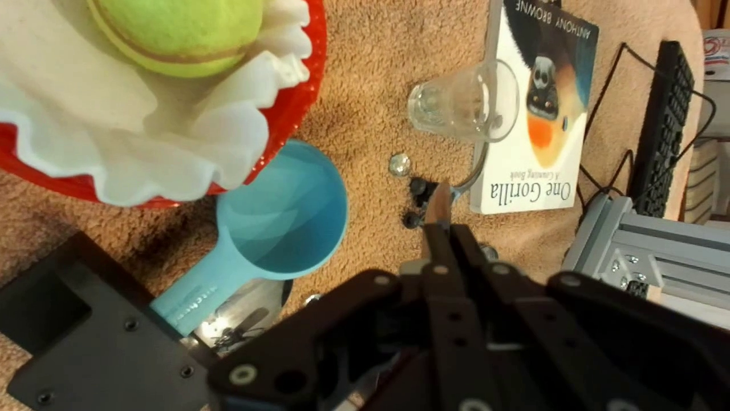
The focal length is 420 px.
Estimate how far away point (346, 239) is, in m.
0.28
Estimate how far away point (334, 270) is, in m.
0.28
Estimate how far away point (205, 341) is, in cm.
21.3
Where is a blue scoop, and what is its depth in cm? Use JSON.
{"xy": [282, 214], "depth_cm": 24.3}
